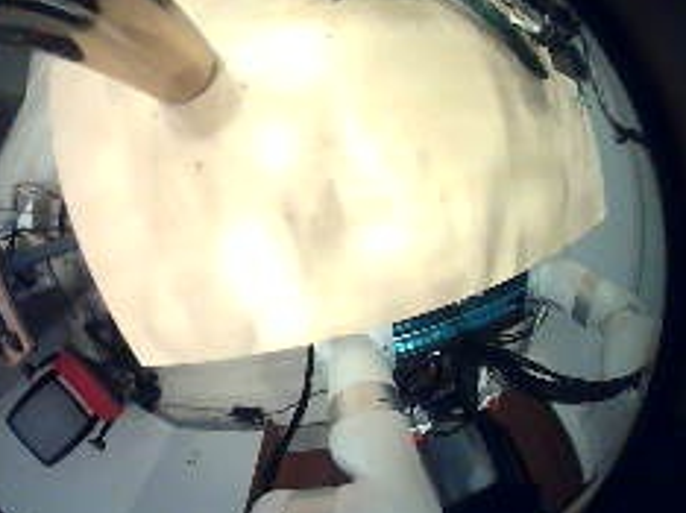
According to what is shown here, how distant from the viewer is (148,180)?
8.53 inches

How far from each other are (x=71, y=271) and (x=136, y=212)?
1638 millimetres

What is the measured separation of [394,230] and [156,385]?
1877 mm

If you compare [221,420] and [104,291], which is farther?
[221,420]

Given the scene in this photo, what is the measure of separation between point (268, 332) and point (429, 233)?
0.27 metres

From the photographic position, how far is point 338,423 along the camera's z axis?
0.21m

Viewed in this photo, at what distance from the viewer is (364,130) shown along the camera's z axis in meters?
0.26

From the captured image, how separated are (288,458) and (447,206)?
1836 mm

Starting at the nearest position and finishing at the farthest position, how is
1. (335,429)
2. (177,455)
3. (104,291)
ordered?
(335,429) < (104,291) < (177,455)

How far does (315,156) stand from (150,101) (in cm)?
25.5

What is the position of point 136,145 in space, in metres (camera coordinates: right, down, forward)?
(-0.279, -0.173, 0.199)

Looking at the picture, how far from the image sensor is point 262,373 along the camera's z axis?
1140 millimetres

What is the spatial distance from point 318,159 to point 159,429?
7.450ft

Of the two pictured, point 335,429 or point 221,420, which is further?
point 221,420

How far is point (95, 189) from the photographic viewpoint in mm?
194

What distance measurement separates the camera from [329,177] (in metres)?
0.27

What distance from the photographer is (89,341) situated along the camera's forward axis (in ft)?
2.89

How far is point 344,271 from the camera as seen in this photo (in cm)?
29.9

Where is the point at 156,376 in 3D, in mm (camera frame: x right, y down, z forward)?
(-1258, 899, 1044)

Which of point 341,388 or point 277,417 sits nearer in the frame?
point 341,388

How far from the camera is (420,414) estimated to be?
1.709 ft

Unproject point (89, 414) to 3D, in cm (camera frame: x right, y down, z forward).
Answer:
(-150.7, 108.5, 53.6)

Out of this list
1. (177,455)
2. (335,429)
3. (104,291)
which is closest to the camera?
(335,429)
